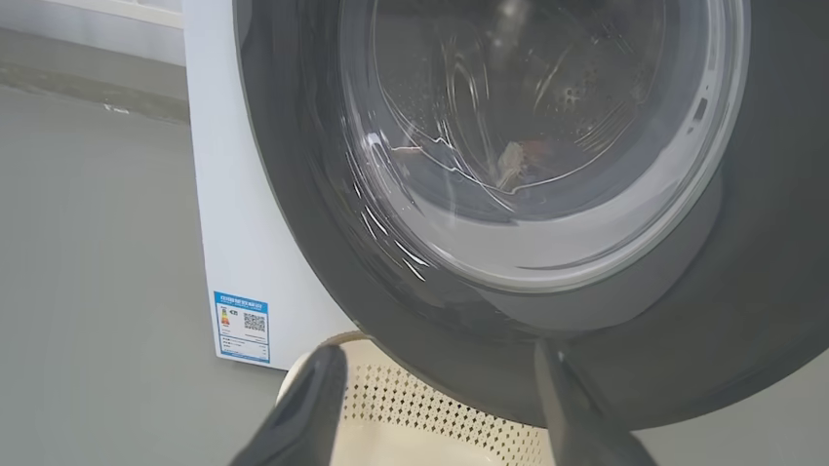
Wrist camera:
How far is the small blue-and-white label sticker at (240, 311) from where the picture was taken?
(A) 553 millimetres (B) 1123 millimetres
A

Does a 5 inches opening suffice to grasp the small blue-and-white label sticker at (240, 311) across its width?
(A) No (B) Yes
B

